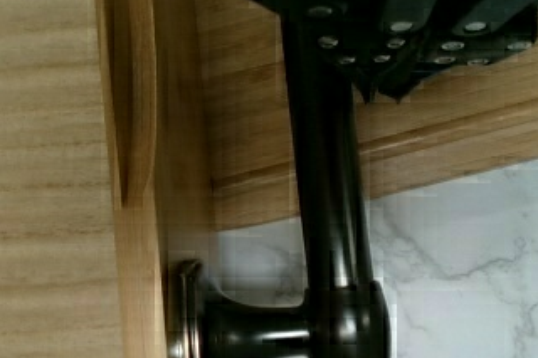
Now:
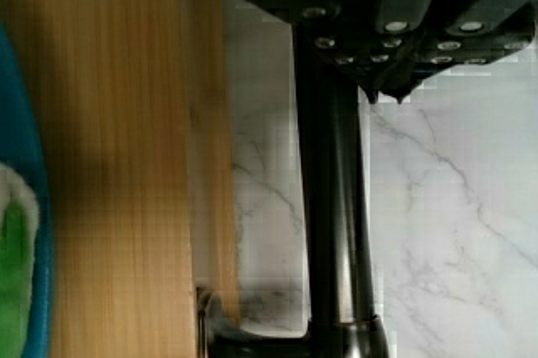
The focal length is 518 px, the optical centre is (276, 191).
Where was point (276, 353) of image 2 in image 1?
moved
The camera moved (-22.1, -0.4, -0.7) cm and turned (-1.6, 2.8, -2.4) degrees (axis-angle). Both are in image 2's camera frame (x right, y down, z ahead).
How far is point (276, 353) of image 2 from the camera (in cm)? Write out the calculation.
Same point in image 1: it moved, so can't triangulate
Depth by eye ≈ 14.7 cm
